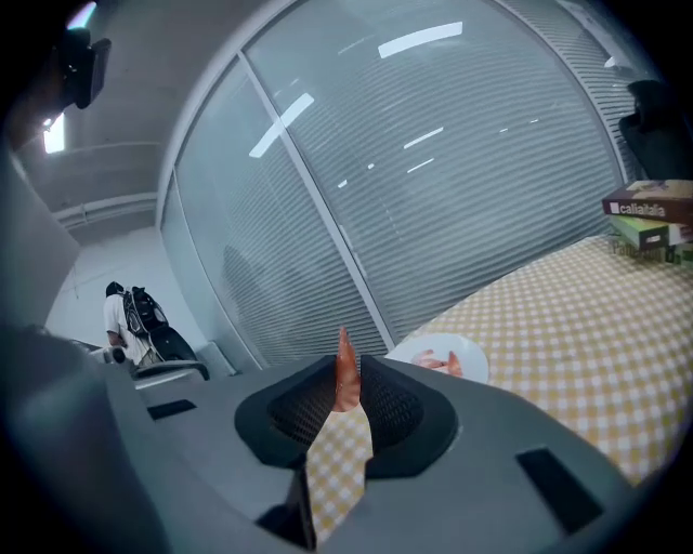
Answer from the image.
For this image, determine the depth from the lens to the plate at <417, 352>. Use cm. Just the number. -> 23.6
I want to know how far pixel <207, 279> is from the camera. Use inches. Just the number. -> 40.0
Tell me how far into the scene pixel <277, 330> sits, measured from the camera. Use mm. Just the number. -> 848
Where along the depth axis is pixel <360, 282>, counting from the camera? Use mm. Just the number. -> 550
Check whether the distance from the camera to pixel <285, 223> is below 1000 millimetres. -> Yes.
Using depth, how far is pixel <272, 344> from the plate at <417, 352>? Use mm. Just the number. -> 948
